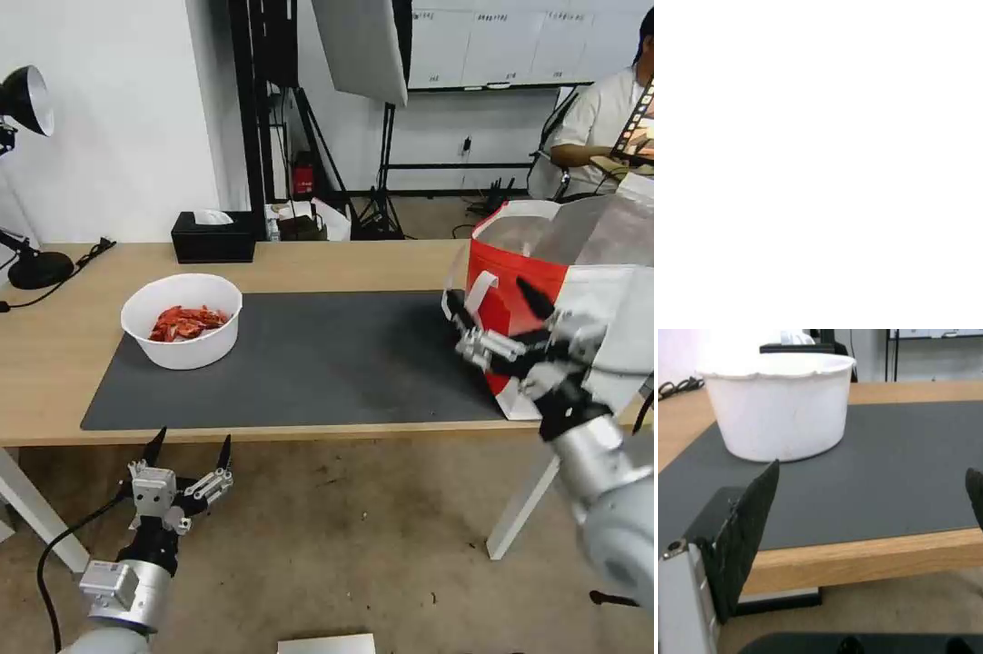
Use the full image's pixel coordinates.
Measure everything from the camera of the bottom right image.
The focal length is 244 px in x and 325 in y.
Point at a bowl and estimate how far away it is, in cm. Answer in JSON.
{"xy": [778, 405], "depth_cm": 30.1}
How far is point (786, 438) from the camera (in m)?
0.324
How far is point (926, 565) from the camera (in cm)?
23.9
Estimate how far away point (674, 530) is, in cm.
23.3
